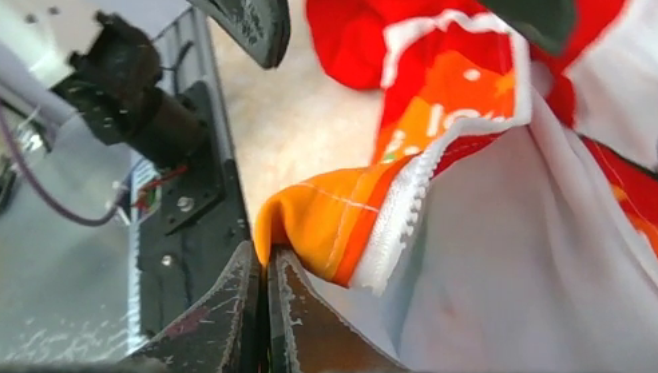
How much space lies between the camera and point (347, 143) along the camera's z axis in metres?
0.439

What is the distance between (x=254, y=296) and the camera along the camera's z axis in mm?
109

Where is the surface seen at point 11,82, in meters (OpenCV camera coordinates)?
(-0.447, -0.147, 0.774)

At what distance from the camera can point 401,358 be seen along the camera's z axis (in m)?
0.289

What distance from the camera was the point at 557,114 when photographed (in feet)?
1.080

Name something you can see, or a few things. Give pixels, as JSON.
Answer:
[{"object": "white zipper teeth", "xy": [412, 191]}]

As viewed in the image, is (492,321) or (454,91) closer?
(492,321)

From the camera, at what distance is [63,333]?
20.42 inches

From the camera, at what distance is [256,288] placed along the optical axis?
11.4cm

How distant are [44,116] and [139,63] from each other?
0.435 m

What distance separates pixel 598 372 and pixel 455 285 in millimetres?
75

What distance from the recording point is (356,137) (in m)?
0.437

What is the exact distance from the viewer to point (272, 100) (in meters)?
0.537

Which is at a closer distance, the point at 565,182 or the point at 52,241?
the point at 565,182

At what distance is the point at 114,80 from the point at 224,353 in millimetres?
425

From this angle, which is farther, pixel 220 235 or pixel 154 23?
pixel 154 23

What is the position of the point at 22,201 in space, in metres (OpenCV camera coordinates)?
(-0.424, 0.020, 0.764)

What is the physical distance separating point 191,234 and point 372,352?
1.392 feet
